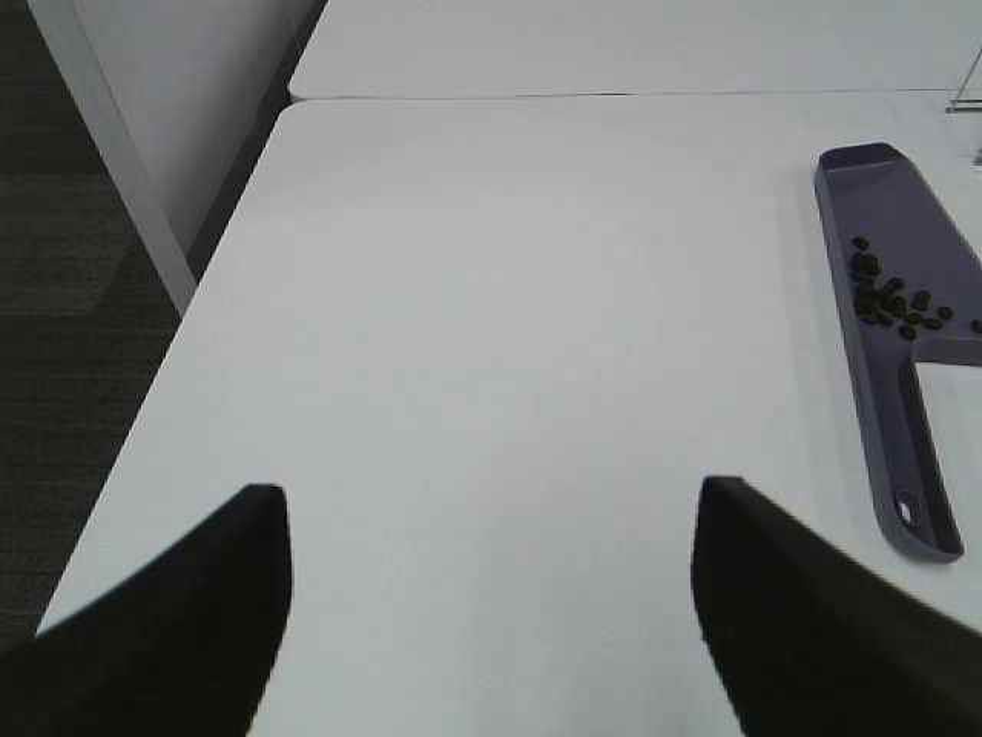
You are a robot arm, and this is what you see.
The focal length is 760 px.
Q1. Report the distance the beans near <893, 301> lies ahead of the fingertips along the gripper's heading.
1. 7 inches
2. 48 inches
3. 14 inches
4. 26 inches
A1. 3.

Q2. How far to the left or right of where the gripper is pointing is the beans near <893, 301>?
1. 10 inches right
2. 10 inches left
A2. 1.

